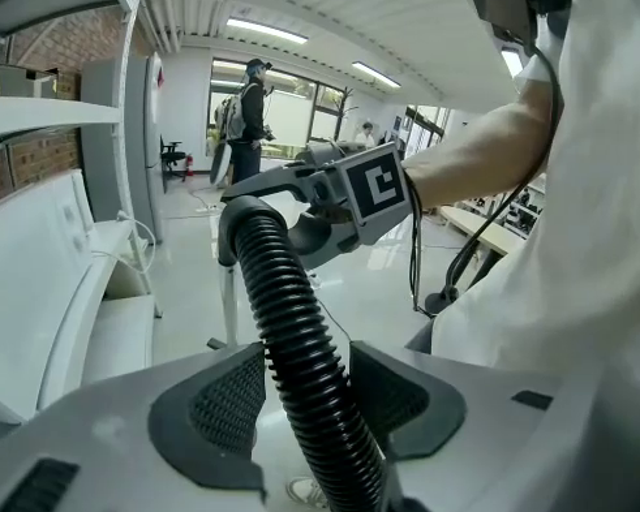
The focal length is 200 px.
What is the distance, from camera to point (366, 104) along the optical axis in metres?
4.762

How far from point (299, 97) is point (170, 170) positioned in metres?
3.523

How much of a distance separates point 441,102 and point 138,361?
21.461 feet

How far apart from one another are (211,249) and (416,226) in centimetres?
168.1

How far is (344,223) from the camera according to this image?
168 mm

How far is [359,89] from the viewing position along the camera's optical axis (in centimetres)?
441.4

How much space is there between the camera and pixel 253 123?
5.241 feet

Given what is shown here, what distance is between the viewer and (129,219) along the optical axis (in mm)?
576

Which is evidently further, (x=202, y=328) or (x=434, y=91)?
(x=434, y=91)

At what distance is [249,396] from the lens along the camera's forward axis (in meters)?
0.083

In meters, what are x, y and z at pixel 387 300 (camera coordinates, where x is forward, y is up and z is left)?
(1.486, -0.345, -0.526)

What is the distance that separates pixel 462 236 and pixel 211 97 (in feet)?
19.192

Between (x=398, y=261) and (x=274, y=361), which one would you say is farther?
(x=398, y=261)

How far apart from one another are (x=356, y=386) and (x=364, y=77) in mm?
6252

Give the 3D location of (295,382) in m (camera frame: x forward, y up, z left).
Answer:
(0.098, -0.070, 0.013)

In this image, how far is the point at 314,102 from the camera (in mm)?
4303

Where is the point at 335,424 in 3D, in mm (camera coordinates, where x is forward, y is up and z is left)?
(87, -89, -10)

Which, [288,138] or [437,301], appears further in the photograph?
[288,138]

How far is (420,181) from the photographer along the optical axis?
0.189 meters

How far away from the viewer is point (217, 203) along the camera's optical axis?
235.9 centimetres

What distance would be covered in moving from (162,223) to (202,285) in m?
0.751

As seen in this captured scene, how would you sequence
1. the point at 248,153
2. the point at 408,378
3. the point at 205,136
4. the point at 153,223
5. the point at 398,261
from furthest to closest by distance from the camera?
the point at 205,136 → the point at 398,261 → the point at 248,153 → the point at 153,223 → the point at 408,378

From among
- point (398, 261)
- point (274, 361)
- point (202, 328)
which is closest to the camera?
point (274, 361)
